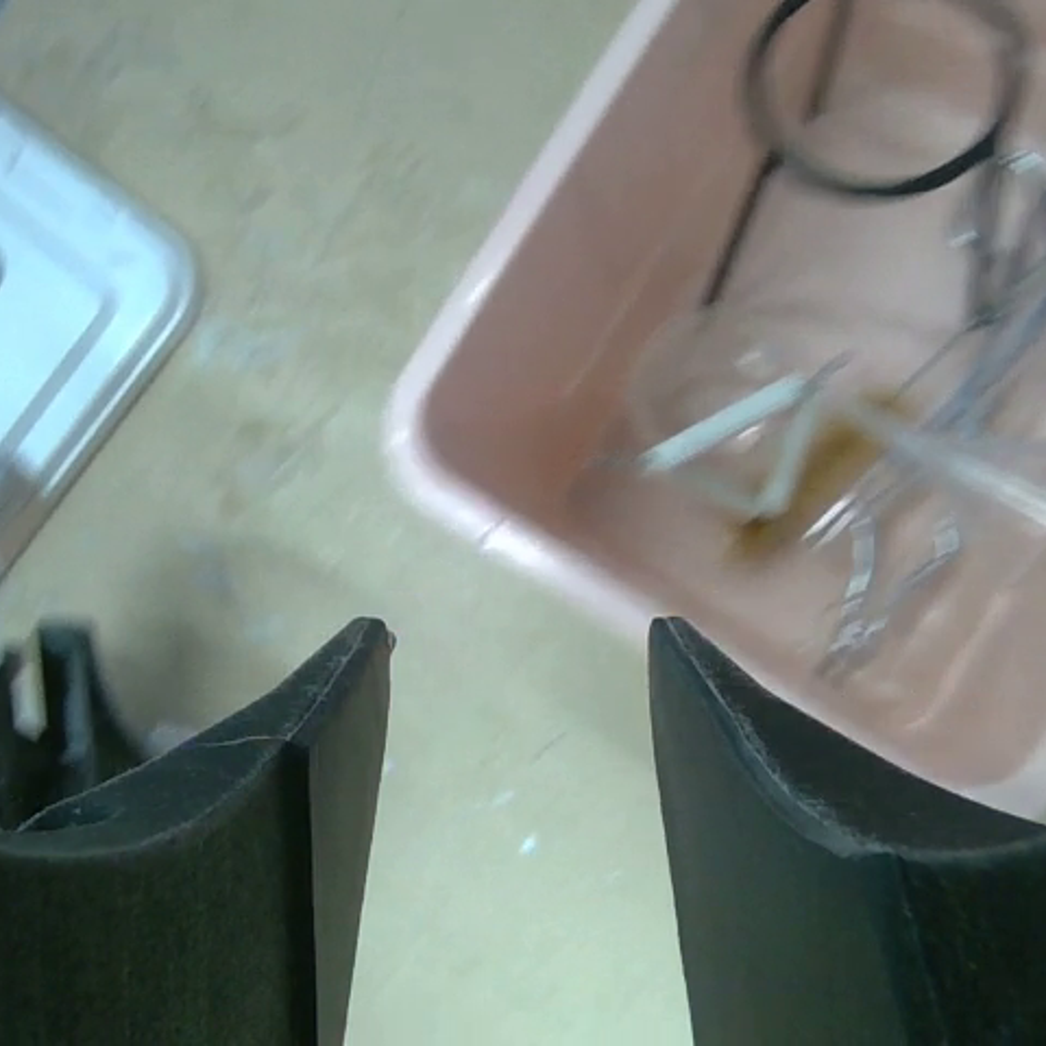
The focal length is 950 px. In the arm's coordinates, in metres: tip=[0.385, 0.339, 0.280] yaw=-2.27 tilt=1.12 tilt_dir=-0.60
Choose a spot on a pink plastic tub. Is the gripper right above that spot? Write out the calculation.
Pink plastic tub: pixel (524, 327)
Spot straight below the gripper: (650, 701)
Error right in the picture ≈ -0.029 m
Error up in the picture ≈ 0.118 m
Picture right, in the arm's axes = (cos(yaw), sin(yaw)) = (cos(-2.27), sin(-2.27)) = (-0.644, -0.765)
Picture up, in the arm's axes = (-sin(yaw), cos(yaw)) = (0.765, -0.644)
Move = error right × picture right + error up × picture up = -0.029 × (-0.644, -0.765) + 0.118 × (0.765, -0.644) = (0.109, -0.054) m
New position = tip + move = (0.385, 0.339) + (0.109, -0.054) = (0.494, 0.285) m
Distance to move = √(0.109² + (-0.054)²) = 0.122 m
Lined up (within 0.02 m)? 0.122 ≥ 0.02, so no
